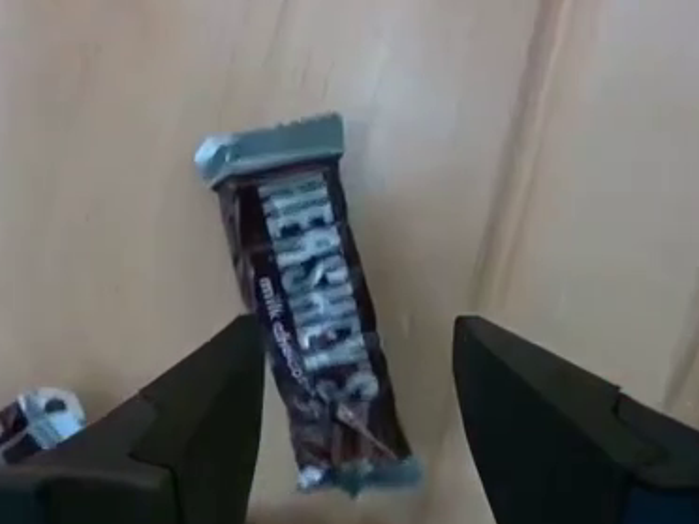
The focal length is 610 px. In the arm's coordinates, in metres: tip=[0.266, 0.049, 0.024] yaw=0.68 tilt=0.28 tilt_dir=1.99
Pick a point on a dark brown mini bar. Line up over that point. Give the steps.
Dark brown mini bar: at (310, 314)
Spot straight below the gripper: (345, 316)
Offset right in the image ≈ -0.007 m
Offset up in the image ≈ 0.001 m
Image right, in the arm's axes = (cos(yaw), sin(yaw)) = (cos(0.68), sin(0.68)) = (0.778, 0.629)
Image up, in the arm's axes = (-sin(yaw), cos(yaw)) = (-0.629, 0.778)
Move = offset right * image right + offset up * image up = -0.007 * (0.778, 0.629) + 0.001 * (-0.629, 0.778) = (-0.006, -0.004) m
Target = tip + move = (0.266, 0.049) + (-0.006, -0.004) = (0.260, 0.045) m
Distance to move = sqrt((-0.006)^2 + (-0.004)^2) = 0.007 m
Lined up to begin with (within 0.02 m)? 0.007 < 0.02, so yes
